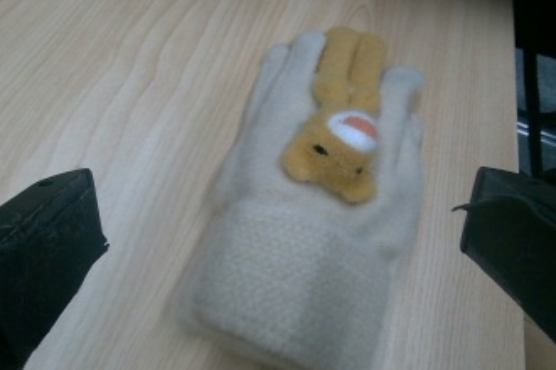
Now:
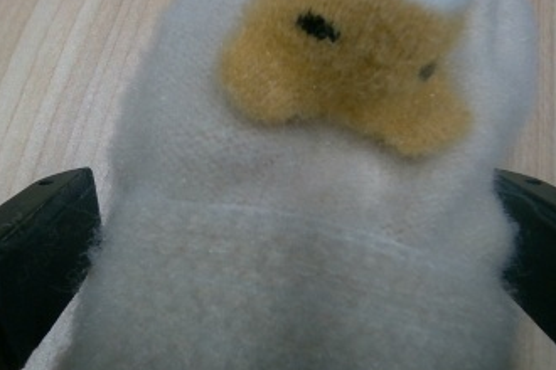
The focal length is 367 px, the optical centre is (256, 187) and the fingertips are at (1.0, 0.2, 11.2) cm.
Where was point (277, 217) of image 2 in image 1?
[299, 216]
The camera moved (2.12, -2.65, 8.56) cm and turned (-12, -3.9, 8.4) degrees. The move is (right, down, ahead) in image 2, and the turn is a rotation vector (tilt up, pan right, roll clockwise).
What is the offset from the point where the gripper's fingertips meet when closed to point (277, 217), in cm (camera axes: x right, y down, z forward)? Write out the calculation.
In image 1: (299, 216)
Lens distortion: small
Corrected for the turn = (299, 216) rotated by (12, 3.9, -8.4) degrees = (323, 130)
Parallax in y = 130 − 217 = -87 px
Pixels from centre = 130 − 187 = -57 px
Depth = (focal length × move down − pixels from centre × move ahead) / parallax = (367 × (-2.65) − (-57) × 8.56) / (-87) = (-972.55 − (-487.92)) / (-87) = -484.63 / (-87) = 5.6 cm
Right of the camera = (x − centre x) × depth / focal length = (277 − 256) × 5.6 / 367 = 0.3 cm
Down from the camera = (y − centre y) × depth / focal length = (217 − 187) × 5.6 / 367 = 0.5 cm
Offset = (right, down, depth) − fingertips = (0.3, 0.5, 5.6) − (1.0, 0.2, 11.2) = (-0.7, 0.3, -5.6) cm
Between the fingers? no
